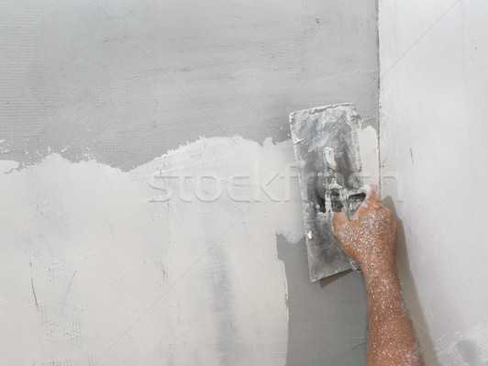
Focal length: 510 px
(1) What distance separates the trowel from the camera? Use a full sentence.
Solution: The trowel sits 78.6 cm from the camera.
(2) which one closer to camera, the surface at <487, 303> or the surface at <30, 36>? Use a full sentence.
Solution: Of the surface at <487, 303> and the surface at <30, 36>, nearest the camera position is the surface at <487, 303>.
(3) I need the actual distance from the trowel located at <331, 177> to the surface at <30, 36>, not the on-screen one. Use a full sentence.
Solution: distance from the trowel located at <331, 177> to the surface at <30, 36> is roughly 49.5 cm
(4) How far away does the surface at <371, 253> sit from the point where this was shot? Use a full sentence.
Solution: The depth of the surface at <371, 253> is 72.2 cm.
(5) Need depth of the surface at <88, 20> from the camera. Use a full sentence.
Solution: The surface at <88, 20> lies at roughly 75.6 cm from the camera.
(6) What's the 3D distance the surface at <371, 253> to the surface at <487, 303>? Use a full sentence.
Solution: The vector from the surface at <371, 253> to the surface at <487, 303> has a length of 18.5 cm.
